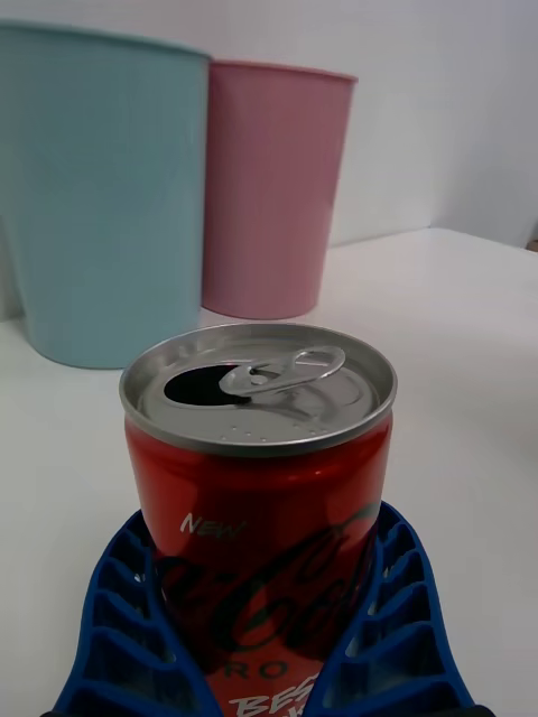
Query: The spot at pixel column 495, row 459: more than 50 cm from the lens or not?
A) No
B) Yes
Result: A
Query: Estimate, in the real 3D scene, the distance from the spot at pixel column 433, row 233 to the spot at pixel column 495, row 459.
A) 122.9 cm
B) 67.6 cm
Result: B
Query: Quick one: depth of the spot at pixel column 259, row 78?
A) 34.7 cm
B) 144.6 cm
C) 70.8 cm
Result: A
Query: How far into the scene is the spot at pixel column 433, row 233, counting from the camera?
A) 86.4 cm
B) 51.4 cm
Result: A
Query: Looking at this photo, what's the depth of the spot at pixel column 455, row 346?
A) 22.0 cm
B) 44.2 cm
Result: B
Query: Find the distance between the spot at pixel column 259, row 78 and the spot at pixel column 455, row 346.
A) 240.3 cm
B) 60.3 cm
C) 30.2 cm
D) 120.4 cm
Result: C
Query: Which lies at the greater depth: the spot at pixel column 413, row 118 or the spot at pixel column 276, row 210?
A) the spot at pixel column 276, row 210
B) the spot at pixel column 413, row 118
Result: B
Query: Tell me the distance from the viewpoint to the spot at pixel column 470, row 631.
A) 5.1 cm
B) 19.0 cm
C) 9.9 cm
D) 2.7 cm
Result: B
